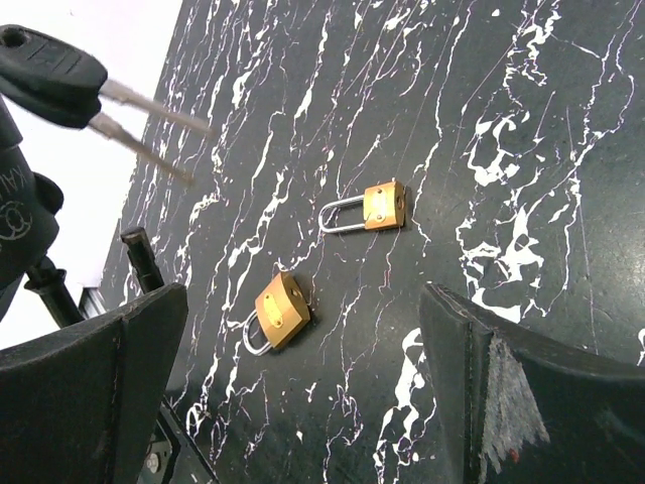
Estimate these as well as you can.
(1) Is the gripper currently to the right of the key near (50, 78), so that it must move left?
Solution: yes
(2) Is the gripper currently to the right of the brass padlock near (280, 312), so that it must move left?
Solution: yes
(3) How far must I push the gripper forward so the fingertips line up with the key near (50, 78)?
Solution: 1.6 cm
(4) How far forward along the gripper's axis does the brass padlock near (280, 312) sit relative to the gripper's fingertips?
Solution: 7.4 cm
